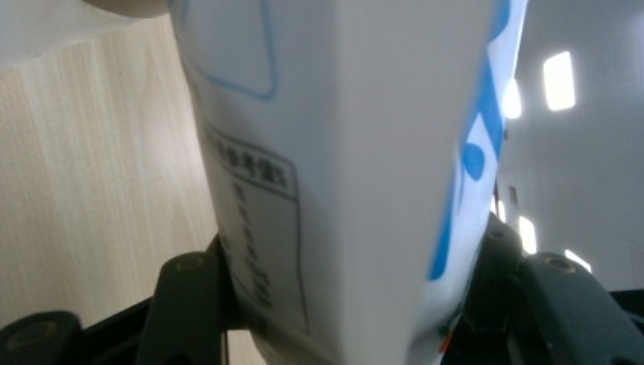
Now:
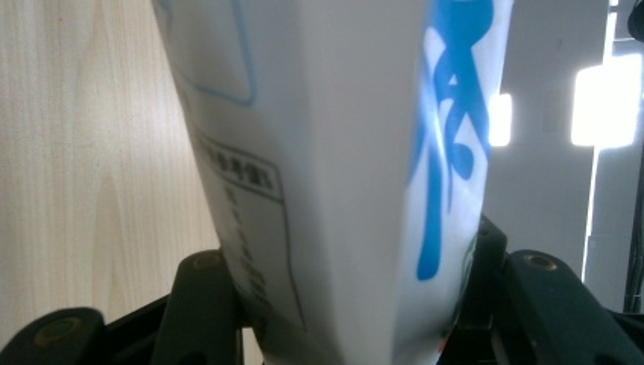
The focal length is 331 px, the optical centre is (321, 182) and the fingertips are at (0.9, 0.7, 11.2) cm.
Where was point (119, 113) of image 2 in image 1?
[178, 145]
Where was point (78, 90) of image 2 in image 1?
[142, 131]
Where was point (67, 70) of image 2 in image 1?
[132, 116]
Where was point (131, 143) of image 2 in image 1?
[192, 171]
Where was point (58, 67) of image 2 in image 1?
[124, 115]
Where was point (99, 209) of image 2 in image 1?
[174, 233]
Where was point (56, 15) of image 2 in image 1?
[117, 70]
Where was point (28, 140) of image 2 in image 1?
[110, 182]
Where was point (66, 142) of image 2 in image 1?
[139, 178]
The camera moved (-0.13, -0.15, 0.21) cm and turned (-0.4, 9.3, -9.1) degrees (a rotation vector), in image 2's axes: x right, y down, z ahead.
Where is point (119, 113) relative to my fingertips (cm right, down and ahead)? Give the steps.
Same point in image 1: (178, 145)
Lens distortion: small
Without the rotation = (178, 145) rotated by (0.4, -9.3, 9.1) degrees = (118, 111)
Shift in y = 111 - 113 = -2 px, too small to triangulate
Depth ≈ 17.8 cm
Right of the camera = (x - centre x) × depth / focal length = (119 - 321) × 17.8 / 331 = -10.9 cm
Down from the camera = (y - centre y) × depth / focal length = (113 - 182) × 17.8 / 331 = -3.7 cm
From the fingertips = (right, down, depth) - fingertips = (-10.9, -3.7, 17.8) - (0.9, 0.7, 11.2) = (-11.8, -4.4, 6.6) cm
Between the fingers? no
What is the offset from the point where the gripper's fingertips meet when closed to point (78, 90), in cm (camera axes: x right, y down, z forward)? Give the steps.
Same point in image 1: (142, 131)
Lens distortion: small
Without the rotation = (142, 131) rotated by (0.4, -9.3, 9.1) degrees = (77, 88)
Shift in y = 88 - 90 = -2 px, too small to triangulate
Depth ≈ 15.1 cm
Right of the camera = (x - centre x) × depth / focal length = (78 - 321) × 15.1 / 331 = -11.1 cm
Down from the camera = (y - centre y) × depth / focal length = (90 - 182) × 15.1 / 331 = -4.2 cm
From the fingertips = (right, down, depth) - fingertips = (-11.1, -4.2, 15.1) - (0.9, 0.7, 11.2) = (-12.0, -4.9, 3.9) cm
Between the fingers? no
